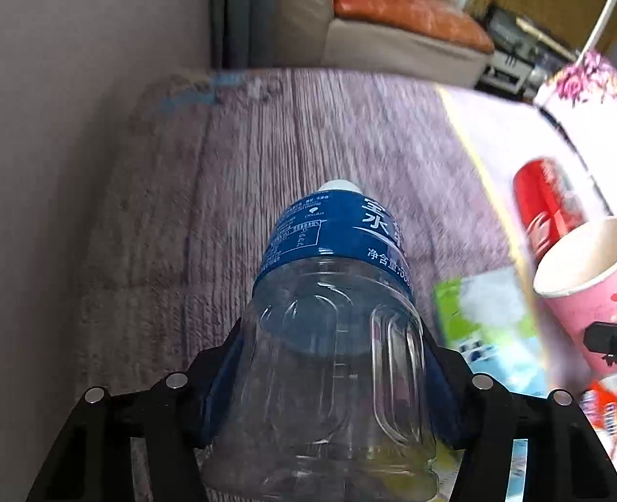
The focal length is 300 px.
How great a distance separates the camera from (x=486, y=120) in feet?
0.950

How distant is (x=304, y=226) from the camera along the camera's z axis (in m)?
0.114

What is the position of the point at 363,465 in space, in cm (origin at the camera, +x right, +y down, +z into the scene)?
(1.3, 5.4, 6.0)

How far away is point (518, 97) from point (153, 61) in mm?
1701

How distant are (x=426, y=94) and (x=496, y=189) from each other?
141 mm

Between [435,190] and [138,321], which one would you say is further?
[435,190]

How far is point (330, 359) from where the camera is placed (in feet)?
0.257

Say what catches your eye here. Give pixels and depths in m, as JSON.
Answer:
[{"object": "purple striped bedcover", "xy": [221, 207], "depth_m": 0.201}, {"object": "orange cushion", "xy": [404, 9], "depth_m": 0.706}]

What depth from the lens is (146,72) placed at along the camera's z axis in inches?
14.68

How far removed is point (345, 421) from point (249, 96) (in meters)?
0.277

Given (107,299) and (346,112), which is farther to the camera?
(346,112)

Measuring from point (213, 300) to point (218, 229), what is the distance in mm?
49

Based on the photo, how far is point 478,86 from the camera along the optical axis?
1.135 meters

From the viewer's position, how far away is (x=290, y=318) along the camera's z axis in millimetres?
88

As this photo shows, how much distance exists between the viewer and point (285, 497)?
2.25 inches

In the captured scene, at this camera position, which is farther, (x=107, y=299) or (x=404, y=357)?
(x=107, y=299)

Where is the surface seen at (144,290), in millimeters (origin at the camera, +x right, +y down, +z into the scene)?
(-106, 25, 170)

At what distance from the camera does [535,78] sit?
1040mm
